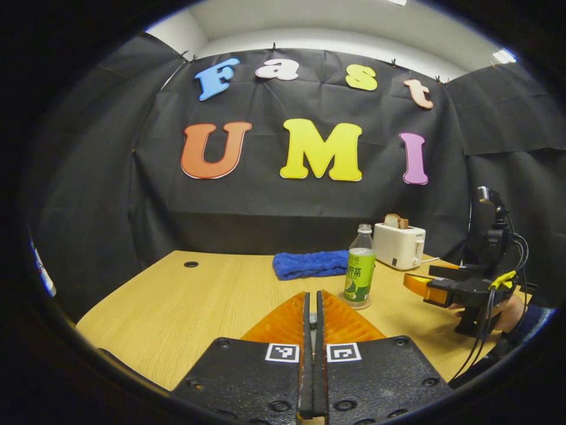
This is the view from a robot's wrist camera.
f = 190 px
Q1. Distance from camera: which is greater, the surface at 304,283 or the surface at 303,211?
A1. The surface at 303,211 is the farther one.

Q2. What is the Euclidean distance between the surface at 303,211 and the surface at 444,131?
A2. Approximately 95.8 cm.

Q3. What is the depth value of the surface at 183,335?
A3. 22.7 cm, roughly.

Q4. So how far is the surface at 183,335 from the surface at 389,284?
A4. Close to 52.1 cm.

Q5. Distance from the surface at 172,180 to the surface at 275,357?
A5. 81.3 cm or so.

